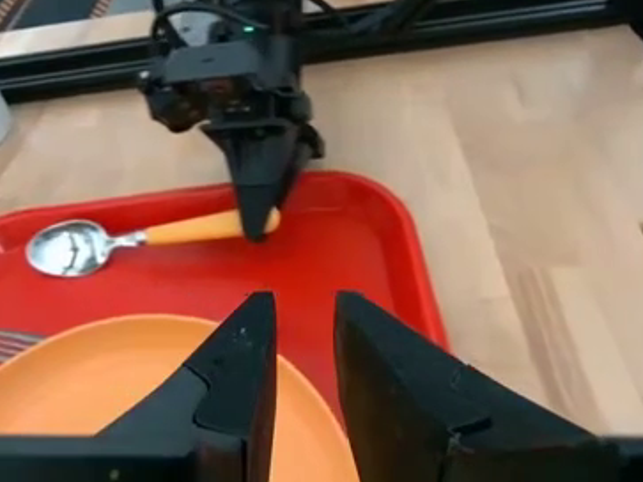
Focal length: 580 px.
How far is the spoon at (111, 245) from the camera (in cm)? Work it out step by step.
Actual span ≈ 14.3 cm
Edges: (27, 250), (209, 240)
Span in pixels = √((209 - 27)² + (250 - 240)²) = 182 px
Depth = focal length · actual span / span in pixels = 580 · 14.3 / 182 = 45.6 cm
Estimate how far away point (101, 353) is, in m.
0.34
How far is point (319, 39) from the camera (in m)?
0.56
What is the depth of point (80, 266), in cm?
42.6
